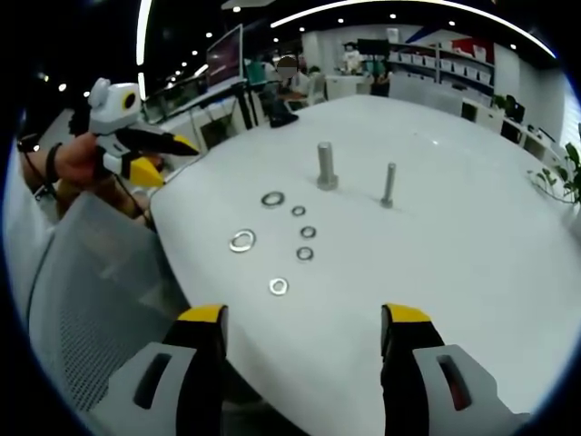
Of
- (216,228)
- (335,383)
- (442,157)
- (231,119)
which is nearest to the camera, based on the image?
(335,383)

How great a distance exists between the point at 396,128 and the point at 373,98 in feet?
1.906

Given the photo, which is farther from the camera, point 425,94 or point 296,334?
point 425,94

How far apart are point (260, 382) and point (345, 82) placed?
347.4 cm

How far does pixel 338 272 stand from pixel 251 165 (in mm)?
293

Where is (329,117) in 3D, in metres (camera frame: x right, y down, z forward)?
(0.111, -0.351, 0.573)

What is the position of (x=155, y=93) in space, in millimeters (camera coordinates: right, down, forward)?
(-3277, -2996, 2775)

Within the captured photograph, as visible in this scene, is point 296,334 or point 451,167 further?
point 451,167

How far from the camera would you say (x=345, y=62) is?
9.091ft

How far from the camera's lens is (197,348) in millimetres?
61

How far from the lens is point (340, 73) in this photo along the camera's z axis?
2966 millimetres

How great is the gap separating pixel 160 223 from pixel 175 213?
3.8cm

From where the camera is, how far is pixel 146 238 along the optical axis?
254 millimetres

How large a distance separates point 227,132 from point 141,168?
7.796 feet

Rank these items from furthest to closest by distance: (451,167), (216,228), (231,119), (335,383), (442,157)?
(231,119), (442,157), (451,167), (216,228), (335,383)

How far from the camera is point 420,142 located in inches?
14.86

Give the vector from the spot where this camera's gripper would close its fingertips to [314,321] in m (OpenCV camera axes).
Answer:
(0.011, 0.024, 0.027)

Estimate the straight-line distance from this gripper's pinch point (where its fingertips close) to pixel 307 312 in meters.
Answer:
0.039

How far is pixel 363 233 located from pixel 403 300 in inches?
3.53

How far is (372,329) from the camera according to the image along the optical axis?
13.6cm

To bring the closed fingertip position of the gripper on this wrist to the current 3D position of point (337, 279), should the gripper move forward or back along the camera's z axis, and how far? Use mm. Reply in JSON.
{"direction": "forward", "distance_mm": 53}

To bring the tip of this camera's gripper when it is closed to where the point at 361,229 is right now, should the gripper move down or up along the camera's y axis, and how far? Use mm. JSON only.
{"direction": "up", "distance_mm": 53}

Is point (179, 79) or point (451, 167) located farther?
point (179, 79)

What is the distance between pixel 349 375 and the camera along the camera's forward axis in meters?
0.111

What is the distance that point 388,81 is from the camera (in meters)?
2.531

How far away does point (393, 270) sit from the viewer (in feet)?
0.565

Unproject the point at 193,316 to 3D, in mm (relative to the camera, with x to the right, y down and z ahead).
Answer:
(-53, 48, 80)
